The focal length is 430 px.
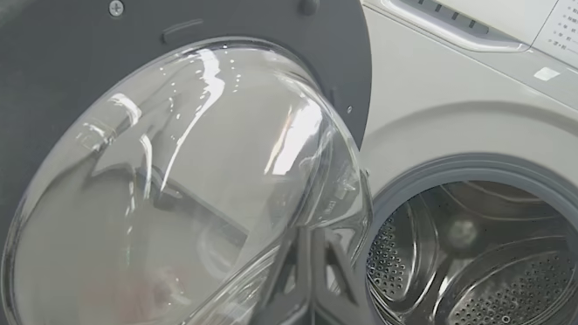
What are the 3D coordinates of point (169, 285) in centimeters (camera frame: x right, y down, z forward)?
(-6.0, 6.3, 21.7)

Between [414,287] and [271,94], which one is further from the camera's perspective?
[414,287]

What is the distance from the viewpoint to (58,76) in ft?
0.60

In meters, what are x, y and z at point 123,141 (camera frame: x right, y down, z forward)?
(-0.077, -0.009, 0.203)

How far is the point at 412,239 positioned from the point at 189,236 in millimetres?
413

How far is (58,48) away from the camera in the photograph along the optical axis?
180mm

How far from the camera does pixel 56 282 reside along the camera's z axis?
0.710ft

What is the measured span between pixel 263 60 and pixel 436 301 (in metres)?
0.45

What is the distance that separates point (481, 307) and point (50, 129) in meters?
0.53

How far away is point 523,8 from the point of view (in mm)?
451

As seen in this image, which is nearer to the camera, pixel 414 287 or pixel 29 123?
pixel 29 123

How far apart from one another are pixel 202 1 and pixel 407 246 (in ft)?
1.47

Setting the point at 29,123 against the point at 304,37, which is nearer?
the point at 29,123

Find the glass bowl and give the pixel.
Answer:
(161, 224)

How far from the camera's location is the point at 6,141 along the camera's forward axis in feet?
0.60

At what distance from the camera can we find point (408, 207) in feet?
1.84

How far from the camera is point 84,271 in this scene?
214 mm

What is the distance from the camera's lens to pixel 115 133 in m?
0.20
